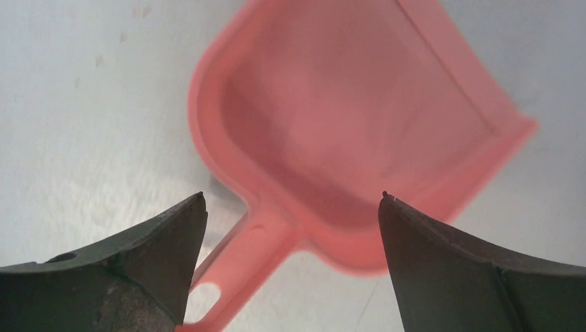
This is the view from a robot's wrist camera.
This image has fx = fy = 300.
<question>The salmon-pink dustpan at <350, 106> within 10 cm of the fingers' ends?</question>
<answer>yep</answer>
